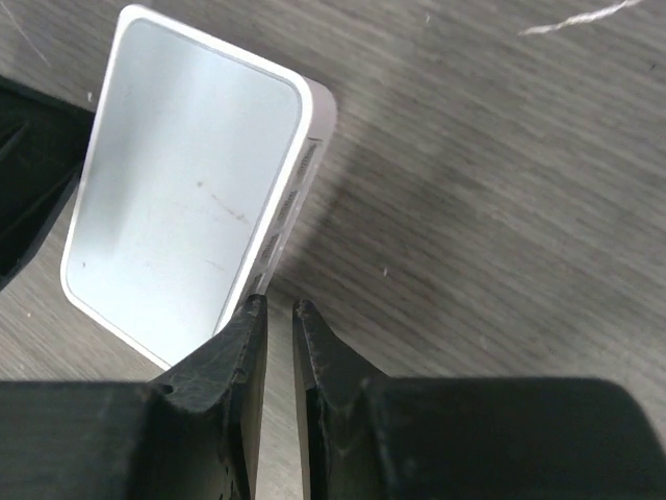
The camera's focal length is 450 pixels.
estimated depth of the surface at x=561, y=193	0.122 meters
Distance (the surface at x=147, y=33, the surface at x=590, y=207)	0.130 meters
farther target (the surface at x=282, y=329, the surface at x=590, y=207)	The surface at x=282, y=329
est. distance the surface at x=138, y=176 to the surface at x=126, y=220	0.016 meters
